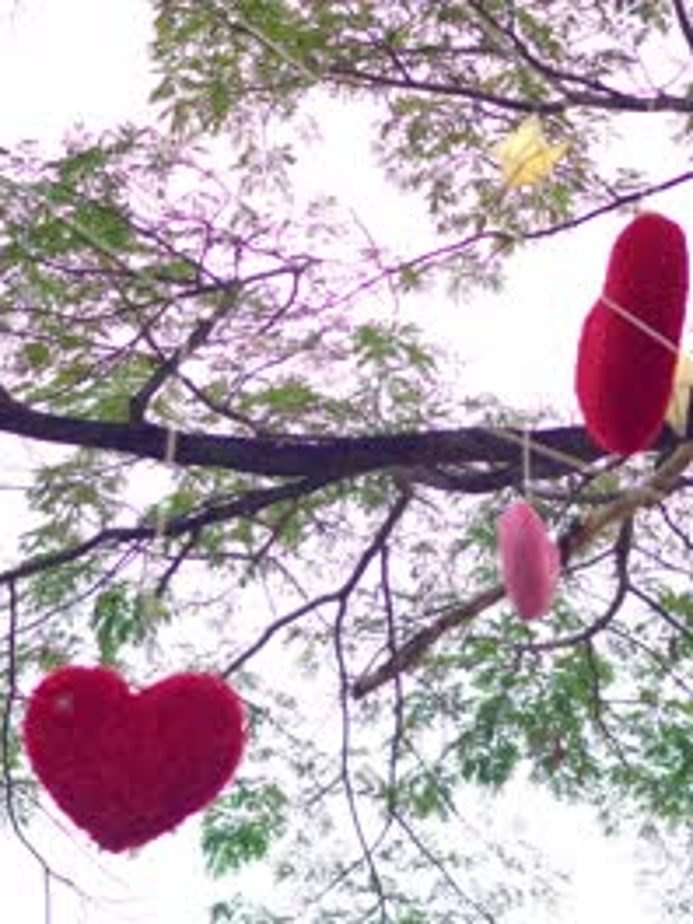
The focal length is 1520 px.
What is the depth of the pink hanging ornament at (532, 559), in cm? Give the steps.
Endpoints: (521, 498), (537, 619)
Real size ≈ 20.1 cm
Size in the image = √((537 - 521)² + (619 - 498)²) = 122 px
Depth = focal length × real size / size in the image = 1520 × 20.1 / 122 = 250.4 cm
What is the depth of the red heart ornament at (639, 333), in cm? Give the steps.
Endpoints: (653, 213), (609, 454)
Real size ≈ 31.6 cm
Size in the image = √((653 - 609)² + (454 - 213)²) = 245 px
Depth = focal length × real size / size in the image = 1520 × 31.6 / 245 = 196.0 cm
